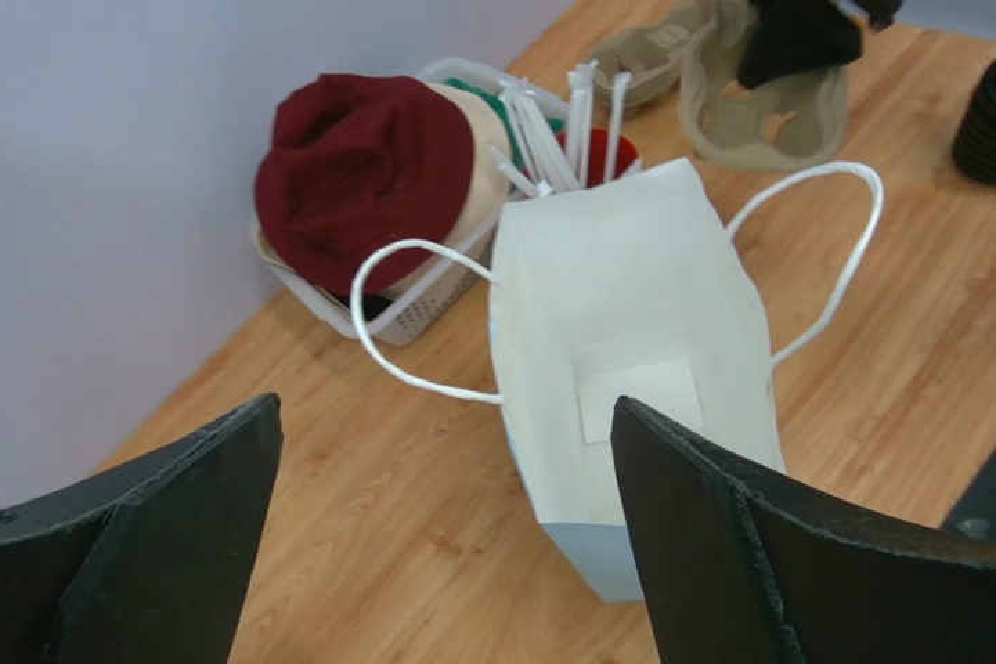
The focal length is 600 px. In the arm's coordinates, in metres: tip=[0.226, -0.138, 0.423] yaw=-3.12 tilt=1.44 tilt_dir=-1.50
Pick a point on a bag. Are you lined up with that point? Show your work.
Bag: at (625, 305)
Going straight down, the gripper lands at: (622, 614)
Gap right in the picture ≈ 0.045 m
Gap up in the picture ≈ 0.217 m
Picture right, in the arm's axes = (cos(yaw), sin(yaw)) = (cos(-3.12), sin(-3.12)) = (-1.000, -0.022)
Picture up, in the arm's axes = (-sin(yaw), cos(yaw)) = (0.022, -1.000)
Move = gap right · picture right + gap up · picture up = 0.045 · (-1.000, -0.022) + 0.217 · (0.022, -1.000) = (-0.040, -0.218) m
New position = tip + move = (0.226, -0.138) + (-0.040, -0.218) = (0.186, -0.356) m
Distance to move = √((-0.040)² + (-0.218)²) = 0.222 m
Lined up (within 0.02 m)? 0.222 ≥ 0.02, so no
